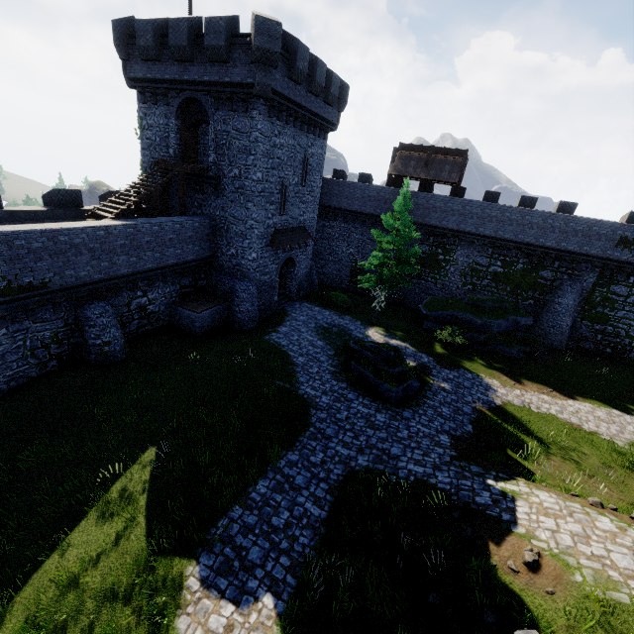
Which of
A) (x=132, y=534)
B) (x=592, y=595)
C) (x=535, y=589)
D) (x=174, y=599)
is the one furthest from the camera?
(x=132, y=534)

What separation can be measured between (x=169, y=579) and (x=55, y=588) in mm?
2898

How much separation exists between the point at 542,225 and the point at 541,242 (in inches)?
51.5

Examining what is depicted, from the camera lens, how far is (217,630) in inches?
294

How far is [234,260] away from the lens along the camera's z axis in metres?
21.7

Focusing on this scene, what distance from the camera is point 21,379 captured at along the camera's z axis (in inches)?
551

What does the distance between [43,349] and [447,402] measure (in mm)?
19820

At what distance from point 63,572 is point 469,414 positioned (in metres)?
16.7

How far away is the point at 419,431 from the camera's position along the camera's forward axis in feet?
45.5

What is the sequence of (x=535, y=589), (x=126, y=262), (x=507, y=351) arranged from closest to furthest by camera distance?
(x=535, y=589), (x=126, y=262), (x=507, y=351)

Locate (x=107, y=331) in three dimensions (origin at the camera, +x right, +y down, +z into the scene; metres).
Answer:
(-10.51, 0.72, 15.91)

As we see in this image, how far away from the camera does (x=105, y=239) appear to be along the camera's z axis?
49.5 feet

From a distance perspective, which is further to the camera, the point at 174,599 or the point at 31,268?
the point at 31,268

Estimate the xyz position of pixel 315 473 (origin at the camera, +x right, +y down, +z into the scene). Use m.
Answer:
(-0.06, 5.79, 11.77)

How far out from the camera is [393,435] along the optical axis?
533 inches

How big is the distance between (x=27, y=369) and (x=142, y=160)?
15.8 meters

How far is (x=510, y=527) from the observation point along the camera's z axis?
28.8 feet

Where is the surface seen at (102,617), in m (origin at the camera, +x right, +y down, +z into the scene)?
(-5.20, 7.29, 7.68)

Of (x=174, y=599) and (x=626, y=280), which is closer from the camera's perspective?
(x=174, y=599)

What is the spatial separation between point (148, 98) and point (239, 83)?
301 inches

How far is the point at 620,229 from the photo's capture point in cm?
2319

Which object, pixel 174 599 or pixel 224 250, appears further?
pixel 224 250

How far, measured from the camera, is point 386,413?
15.0m
